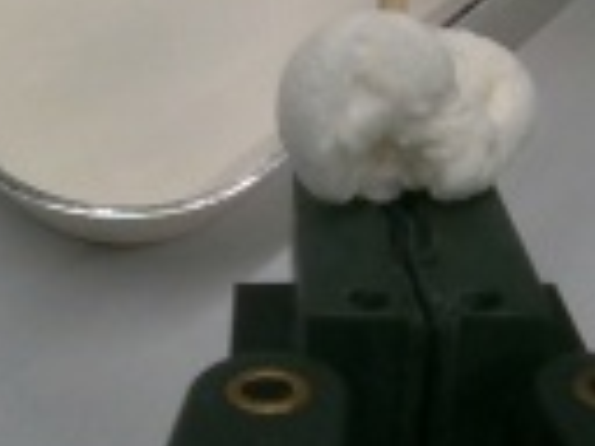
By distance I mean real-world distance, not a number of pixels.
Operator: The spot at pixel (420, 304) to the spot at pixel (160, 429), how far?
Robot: approximately 7.6cm
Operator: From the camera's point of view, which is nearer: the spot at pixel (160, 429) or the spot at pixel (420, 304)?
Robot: the spot at pixel (420, 304)
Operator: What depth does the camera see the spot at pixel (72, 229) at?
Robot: approximately 15.4cm
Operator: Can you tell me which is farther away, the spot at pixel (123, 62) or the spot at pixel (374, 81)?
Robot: the spot at pixel (123, 62)
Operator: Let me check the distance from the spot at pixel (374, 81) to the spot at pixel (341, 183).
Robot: approximately 1.2cm
